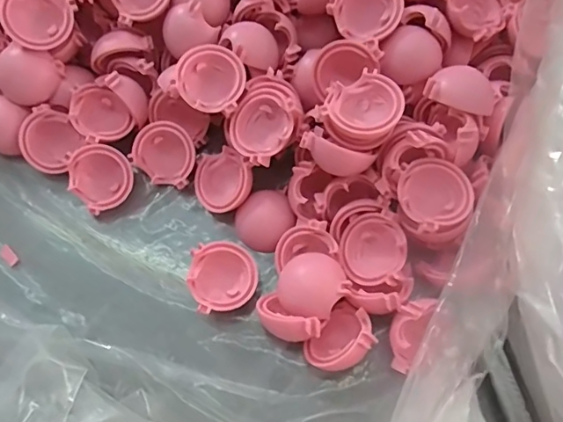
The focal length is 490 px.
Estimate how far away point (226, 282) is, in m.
0.21
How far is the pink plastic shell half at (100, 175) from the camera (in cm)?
23.1
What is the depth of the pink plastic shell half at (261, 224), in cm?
22.3
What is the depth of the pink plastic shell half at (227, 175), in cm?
23.1
